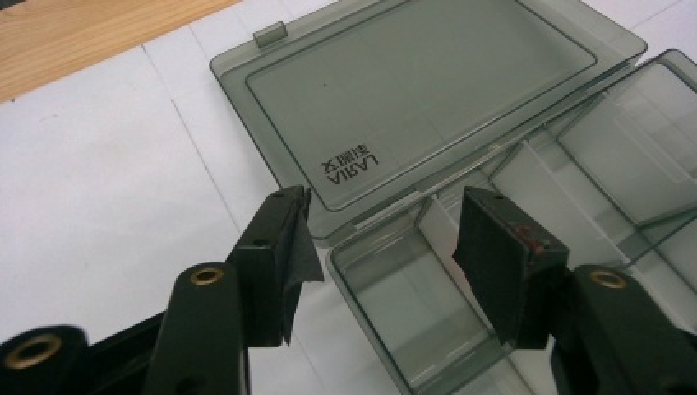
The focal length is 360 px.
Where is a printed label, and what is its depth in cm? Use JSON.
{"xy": [354, 160], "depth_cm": 17.7}
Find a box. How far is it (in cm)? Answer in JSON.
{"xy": [413, 99], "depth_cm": 21.0}
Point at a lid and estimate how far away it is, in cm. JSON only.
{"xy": [375, 89], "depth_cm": 21.3}
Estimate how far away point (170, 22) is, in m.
0.25
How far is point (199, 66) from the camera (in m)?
0.22
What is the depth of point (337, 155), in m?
0.18
